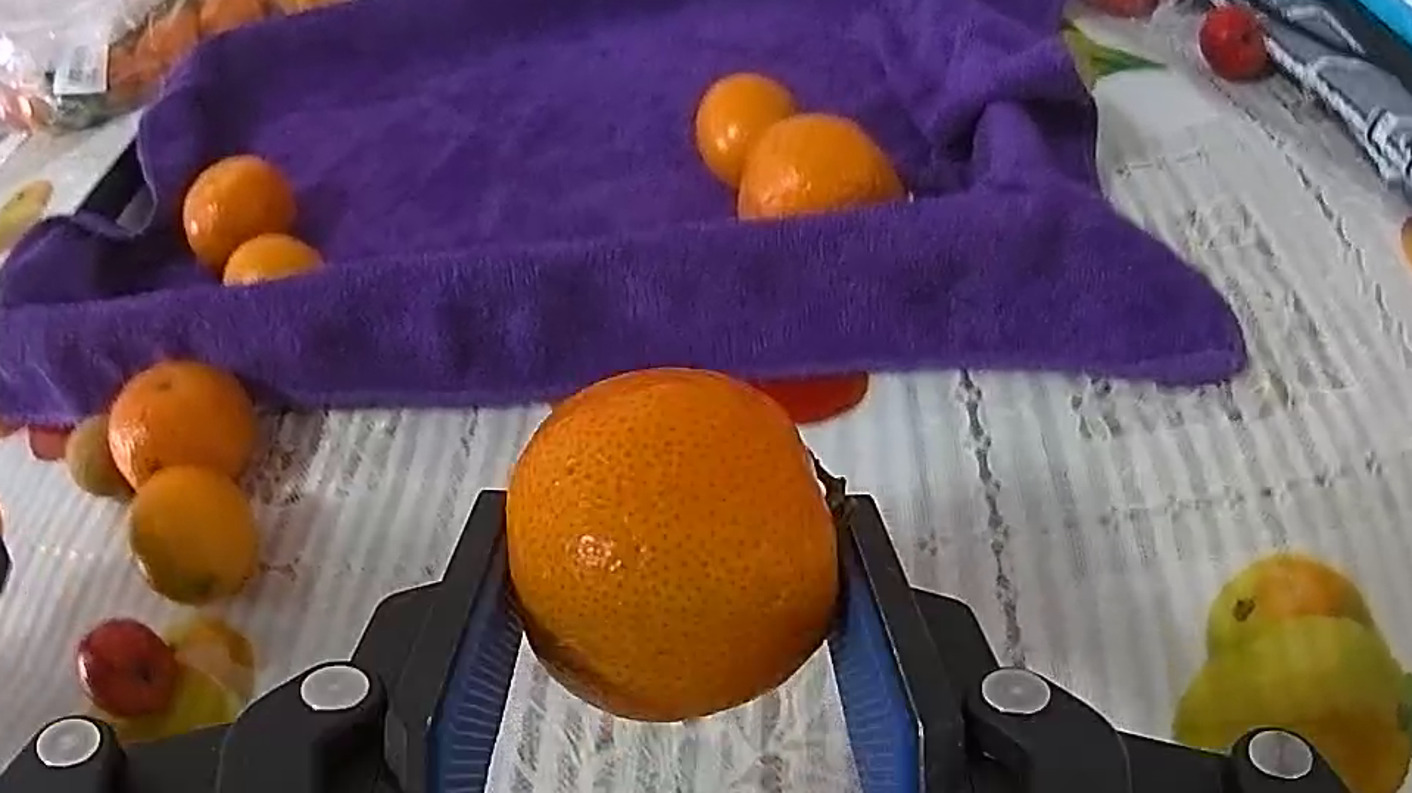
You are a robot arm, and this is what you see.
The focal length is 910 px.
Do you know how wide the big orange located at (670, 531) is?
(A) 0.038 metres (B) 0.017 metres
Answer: (A)
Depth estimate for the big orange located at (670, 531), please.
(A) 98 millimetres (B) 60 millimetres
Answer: (A)
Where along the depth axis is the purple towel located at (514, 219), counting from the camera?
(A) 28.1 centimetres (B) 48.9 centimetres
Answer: (A)
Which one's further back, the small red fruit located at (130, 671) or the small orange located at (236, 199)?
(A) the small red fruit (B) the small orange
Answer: (B)
